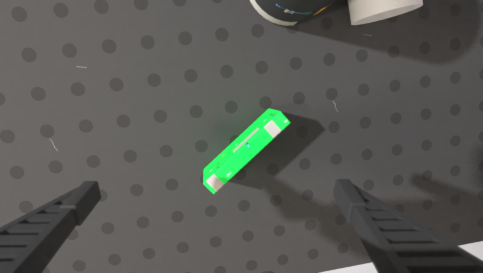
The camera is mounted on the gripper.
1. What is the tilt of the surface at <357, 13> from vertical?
10°
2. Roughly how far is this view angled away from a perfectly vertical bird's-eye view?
11°
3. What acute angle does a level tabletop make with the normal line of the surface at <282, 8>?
0°
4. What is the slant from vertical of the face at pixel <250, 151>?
90°
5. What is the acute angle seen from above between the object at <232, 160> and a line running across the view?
43°
